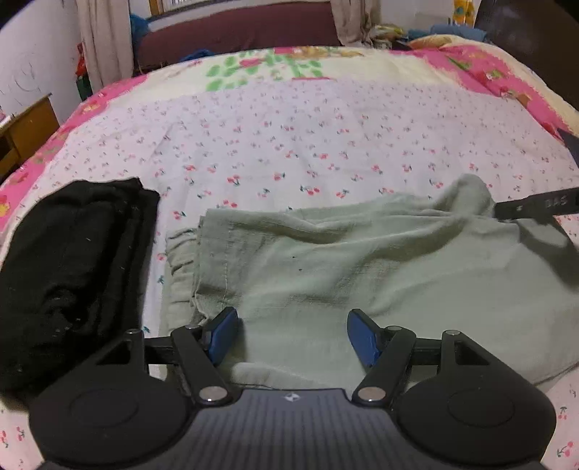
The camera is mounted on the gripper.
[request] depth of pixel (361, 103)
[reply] Around 16.5 inches.
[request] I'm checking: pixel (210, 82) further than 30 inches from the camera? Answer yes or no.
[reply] no
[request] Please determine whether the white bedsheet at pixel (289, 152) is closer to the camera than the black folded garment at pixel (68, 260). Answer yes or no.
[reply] no
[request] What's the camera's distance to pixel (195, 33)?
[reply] Around 56.7 inches.
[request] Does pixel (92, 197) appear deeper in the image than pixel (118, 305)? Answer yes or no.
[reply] yes
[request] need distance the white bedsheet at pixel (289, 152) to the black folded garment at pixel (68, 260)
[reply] Approximately 10.1 inches.
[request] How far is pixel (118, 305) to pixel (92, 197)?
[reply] Around 4.2 inches, point to point.
